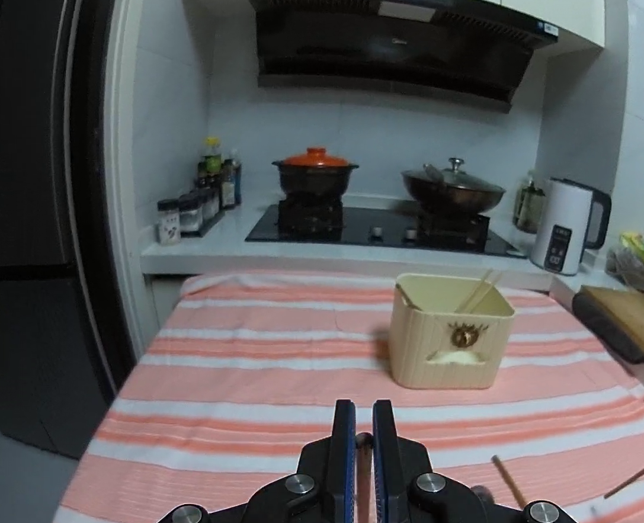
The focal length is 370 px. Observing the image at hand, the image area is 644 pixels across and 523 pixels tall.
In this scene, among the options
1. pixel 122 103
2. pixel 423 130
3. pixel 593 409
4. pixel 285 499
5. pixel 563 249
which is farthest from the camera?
pixel 423 130

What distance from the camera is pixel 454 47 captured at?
3.224 ft

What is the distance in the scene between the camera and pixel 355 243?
35.67 inches

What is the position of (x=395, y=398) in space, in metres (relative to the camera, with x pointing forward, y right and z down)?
(0.466, 0.099, 0.186)

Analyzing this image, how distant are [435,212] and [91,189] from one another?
2.984ft

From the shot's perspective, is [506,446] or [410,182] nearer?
[506,446]

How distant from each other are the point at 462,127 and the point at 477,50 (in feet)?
1.093

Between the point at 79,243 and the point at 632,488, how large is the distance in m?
1.120

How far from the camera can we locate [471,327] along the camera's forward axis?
0.445m

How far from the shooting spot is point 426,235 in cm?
101.9

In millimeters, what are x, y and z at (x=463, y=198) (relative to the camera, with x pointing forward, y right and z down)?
(944, 379, -183)

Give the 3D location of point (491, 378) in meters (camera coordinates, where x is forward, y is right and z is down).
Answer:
(0.476, 0.248, 0.167)

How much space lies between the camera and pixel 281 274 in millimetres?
783

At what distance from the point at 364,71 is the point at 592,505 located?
1.254 m

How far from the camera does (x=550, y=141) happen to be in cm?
115.7

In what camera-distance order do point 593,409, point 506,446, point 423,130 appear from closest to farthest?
point 506,446
point 593,409
point 423,130

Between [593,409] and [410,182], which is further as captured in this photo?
[410,182]

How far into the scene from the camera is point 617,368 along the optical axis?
500 mm

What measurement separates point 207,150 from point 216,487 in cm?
116.9

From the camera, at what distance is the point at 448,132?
126.0 cm

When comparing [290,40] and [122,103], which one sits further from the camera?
[290,40]

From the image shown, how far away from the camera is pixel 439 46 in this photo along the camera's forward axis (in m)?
0.991

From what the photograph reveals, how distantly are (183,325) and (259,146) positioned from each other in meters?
0.857
